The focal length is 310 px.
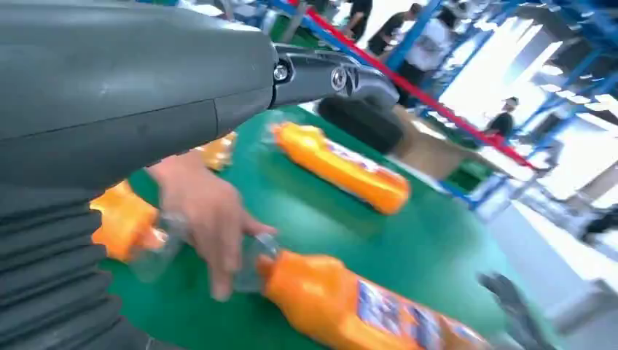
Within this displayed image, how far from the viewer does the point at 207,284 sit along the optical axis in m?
0.281

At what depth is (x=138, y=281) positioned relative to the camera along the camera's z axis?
25.1 cm

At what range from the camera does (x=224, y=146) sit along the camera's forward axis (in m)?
0.449
